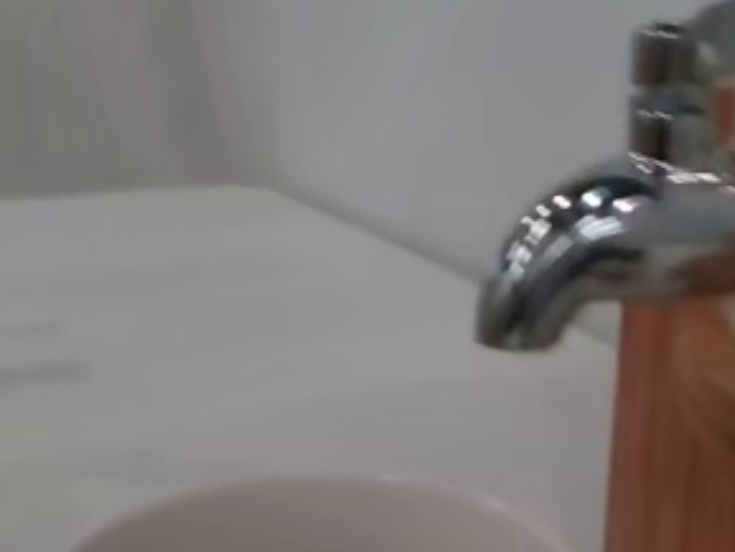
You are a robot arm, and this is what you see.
### I need to know which of pixel (283, 276) and the faucet at (654, 207) is farther from the camera.
pixel (283, 276)

### For this image, is pixel (428, 466) less than 63 centimetres away from the camera? True or false?
True

### Report the depth value at pixel (24, 418). Measure in cm. Roughly is fine. Number only.
51

### Need the closer of pixel (504, 44) and pixel (687, 125) to the camera.
pixel (687, 125)

### Which lies at a shorter distance from the camera: pixel (138, 153) or pixel (654, 161)?
pixel (654, 161)

